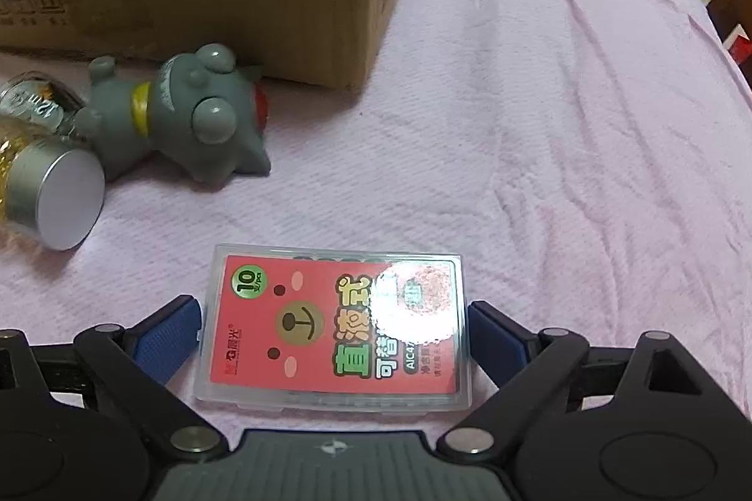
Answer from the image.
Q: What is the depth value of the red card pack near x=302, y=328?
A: ~12.9 cm
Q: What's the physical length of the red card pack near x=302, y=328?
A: ~7.6 cm
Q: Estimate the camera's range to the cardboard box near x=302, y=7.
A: ~16.1 cm
